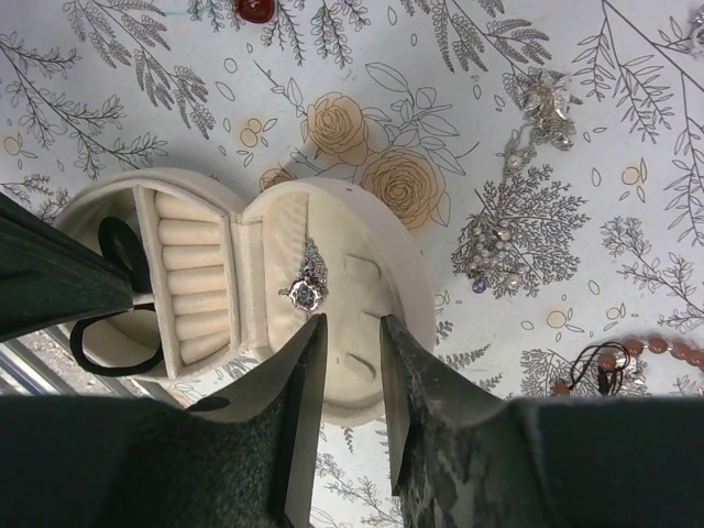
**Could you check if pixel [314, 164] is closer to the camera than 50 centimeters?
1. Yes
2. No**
1

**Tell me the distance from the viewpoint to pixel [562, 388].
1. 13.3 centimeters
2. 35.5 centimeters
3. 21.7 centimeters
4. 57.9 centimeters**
3

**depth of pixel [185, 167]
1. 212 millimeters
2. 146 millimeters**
1

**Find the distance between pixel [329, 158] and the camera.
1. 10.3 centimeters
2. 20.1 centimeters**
2

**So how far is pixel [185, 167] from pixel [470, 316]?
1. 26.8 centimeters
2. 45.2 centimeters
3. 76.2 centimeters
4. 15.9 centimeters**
4

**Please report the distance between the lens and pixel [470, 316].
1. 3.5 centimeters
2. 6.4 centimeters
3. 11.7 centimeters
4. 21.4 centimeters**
4

